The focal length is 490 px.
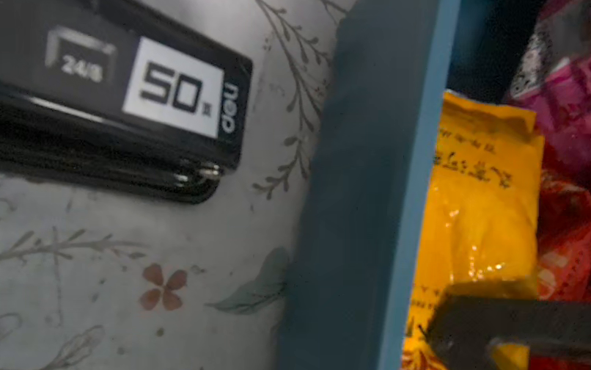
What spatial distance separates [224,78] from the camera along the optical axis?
0.11 meters

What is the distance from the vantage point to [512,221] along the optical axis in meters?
0.13

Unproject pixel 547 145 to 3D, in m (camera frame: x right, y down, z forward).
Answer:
(0.082, -0.012, 0.155)

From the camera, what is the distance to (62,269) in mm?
121

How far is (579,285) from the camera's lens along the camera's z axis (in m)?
0.15

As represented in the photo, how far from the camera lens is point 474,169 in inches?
5.26

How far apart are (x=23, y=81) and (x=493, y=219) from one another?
0.11 m

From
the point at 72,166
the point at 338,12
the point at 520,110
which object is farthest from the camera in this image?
the point at 338,12

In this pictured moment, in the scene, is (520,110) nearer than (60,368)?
No

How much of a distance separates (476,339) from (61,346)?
0.10m

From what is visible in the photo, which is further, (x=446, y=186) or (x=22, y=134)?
(x=446, y=186)

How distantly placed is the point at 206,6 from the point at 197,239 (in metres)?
0.06

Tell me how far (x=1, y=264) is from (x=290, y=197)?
0.246 feet

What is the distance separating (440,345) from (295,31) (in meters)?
0.10

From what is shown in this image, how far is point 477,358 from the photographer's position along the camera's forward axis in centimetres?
11.3

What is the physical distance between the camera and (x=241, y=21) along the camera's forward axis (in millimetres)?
149

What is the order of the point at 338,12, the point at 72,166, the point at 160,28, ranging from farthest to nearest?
1. the point at 338,12
2. the point at 72,166
3. the point at 160,28

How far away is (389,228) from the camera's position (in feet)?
0.30

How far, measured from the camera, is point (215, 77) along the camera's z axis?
0.10m

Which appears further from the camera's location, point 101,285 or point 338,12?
point 338,12

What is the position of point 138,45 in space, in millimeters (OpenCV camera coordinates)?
(-28, -23, 94)

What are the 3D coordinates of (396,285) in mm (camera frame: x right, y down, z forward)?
(18, 17, 86)

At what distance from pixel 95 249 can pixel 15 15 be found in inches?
2.26
